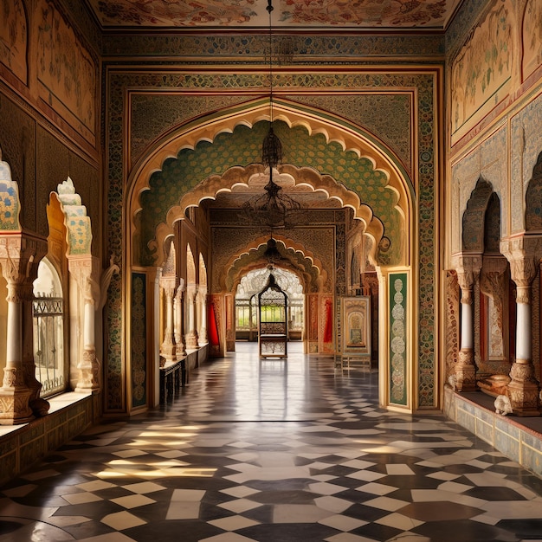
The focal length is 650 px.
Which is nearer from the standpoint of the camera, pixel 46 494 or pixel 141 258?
pixel 46 494

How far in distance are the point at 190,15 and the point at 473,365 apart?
18.4 ft

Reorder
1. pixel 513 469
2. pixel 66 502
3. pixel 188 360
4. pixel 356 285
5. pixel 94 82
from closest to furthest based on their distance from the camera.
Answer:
pixel 66 502 → pixel 513 469 → pixel 94 82 → pixel 188 360 → pixel 356 285

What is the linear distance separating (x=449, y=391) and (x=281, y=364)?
847 cm

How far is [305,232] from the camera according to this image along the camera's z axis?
744 inches

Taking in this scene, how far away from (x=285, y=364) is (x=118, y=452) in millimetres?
10354

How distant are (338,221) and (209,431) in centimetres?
1200

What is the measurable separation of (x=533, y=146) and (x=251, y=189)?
35.8ft

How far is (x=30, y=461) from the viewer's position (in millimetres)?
5867

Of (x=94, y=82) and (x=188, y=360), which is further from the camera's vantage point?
(x=188, y=360)

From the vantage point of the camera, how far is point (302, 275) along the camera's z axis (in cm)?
2033

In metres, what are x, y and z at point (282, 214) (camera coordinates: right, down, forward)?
(0.17, -0.84, 9.67)

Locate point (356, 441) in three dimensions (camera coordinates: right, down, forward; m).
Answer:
(0.92, 1.83, 6.98)

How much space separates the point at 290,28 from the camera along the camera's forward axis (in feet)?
27.7

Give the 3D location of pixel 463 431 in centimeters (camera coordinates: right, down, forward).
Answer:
(219, 183, 739)

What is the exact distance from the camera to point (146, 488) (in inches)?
204

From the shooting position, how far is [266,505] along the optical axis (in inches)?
186

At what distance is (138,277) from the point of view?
8.73 meters

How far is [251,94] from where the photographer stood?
855cm

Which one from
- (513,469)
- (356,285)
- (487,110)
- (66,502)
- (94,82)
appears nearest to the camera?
(66,502)

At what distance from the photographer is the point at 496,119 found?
6.62 metres

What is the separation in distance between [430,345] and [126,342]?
3983mm

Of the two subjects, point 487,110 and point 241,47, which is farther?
point 241,47
